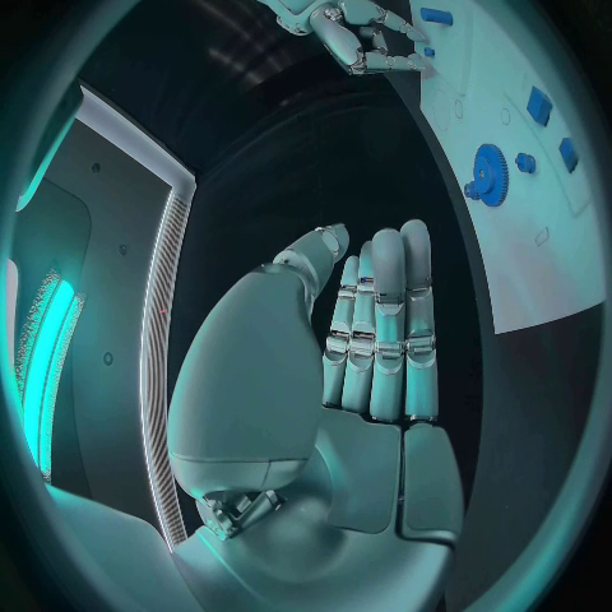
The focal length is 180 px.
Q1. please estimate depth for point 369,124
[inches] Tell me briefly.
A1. That's 21.7 inches.

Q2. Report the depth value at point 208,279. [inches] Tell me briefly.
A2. It's 37.1 inches away.

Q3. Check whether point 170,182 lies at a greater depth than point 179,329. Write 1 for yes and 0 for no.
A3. 1

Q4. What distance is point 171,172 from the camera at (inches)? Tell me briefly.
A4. I'd say 50.2 inches.

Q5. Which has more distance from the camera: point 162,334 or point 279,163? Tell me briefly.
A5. Point 162,334, it's more distant.

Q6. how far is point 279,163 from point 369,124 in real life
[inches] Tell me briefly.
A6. 18.6 inches

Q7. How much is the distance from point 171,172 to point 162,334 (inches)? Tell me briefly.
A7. That's roughly 53.4 inches.

